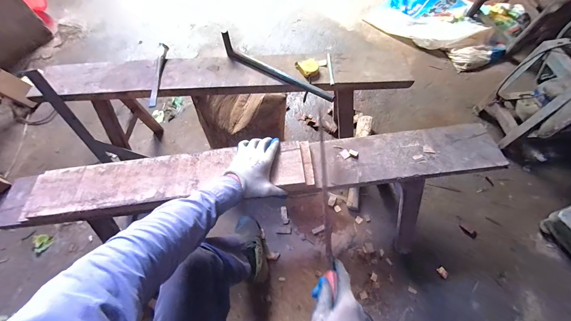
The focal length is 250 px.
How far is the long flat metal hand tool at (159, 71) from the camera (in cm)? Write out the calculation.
Opposite edges: (164, 44), (153, 107)
Real span across the line of sight ≈ 20.6 cm
Apparent span = √((164 − 153)² + (107 − 44)²) = 64 px
Distance from the camera = focal length × real span / apparent span = 250 × 20.6 / 64 = 80.5 cm
